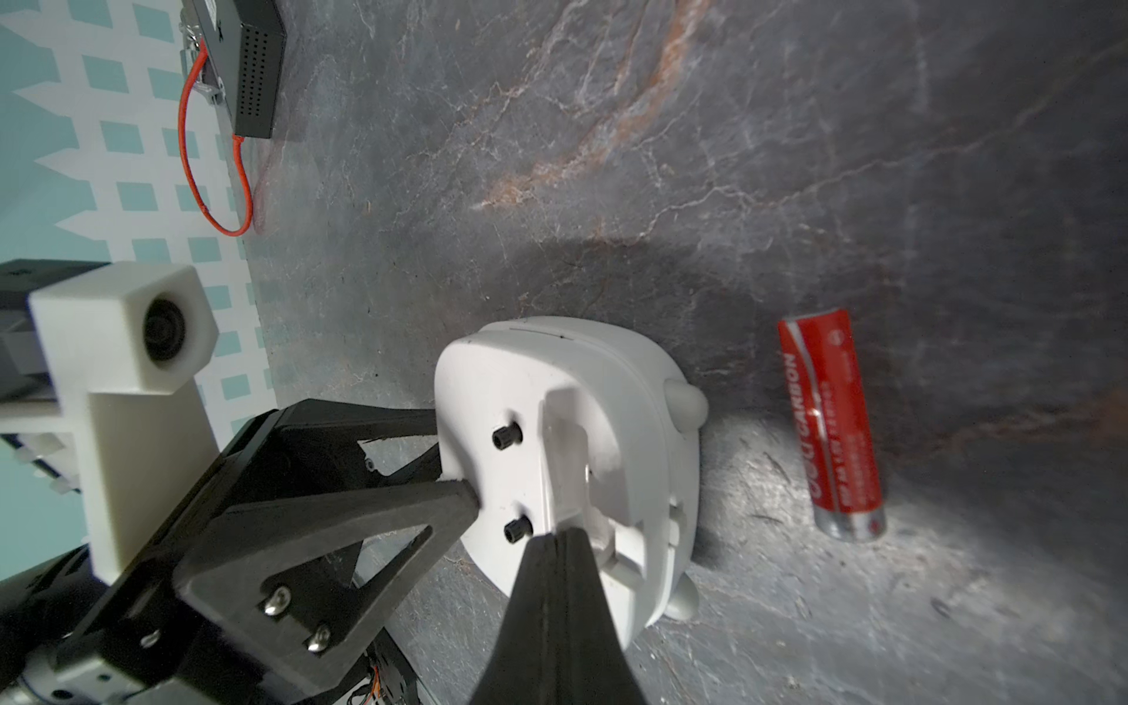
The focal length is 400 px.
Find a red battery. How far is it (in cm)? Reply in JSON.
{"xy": [820, 361], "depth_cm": 8.4}
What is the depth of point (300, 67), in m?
0.272
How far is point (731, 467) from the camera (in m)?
0.116
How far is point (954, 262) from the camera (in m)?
0.077
